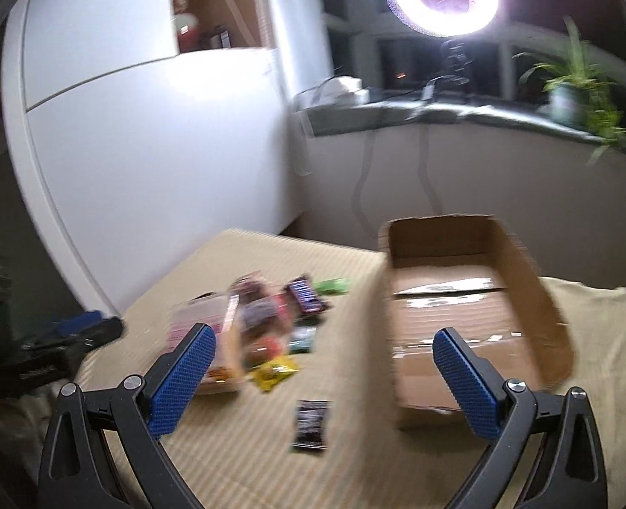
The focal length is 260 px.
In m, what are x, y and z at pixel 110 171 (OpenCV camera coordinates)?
(-0.338, -0.136, 0.326)

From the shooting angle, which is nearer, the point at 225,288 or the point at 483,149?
the point at 225,288

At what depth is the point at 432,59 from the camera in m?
0.924

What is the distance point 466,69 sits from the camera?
45.3 cm

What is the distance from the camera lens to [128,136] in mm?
337

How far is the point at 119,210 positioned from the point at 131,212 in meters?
0.026

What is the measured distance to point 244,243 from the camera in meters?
0.484

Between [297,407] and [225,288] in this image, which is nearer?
[297,407]

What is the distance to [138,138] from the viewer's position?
13.98 inches

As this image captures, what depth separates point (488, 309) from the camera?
261 mm

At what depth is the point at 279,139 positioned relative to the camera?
0.672 meters

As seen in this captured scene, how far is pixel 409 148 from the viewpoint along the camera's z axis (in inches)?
21.71

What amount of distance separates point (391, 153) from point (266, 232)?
1.259 feet

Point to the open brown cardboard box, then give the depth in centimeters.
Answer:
(462, 308), 27.4 centimeters

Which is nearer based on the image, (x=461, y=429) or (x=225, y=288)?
(x=461, y=429)

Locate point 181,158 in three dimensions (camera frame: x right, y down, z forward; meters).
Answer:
(-0.258, -0.187, 0.445)

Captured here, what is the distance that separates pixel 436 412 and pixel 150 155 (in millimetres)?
535

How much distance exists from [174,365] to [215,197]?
0.521m

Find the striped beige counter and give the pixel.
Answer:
(244, 453)
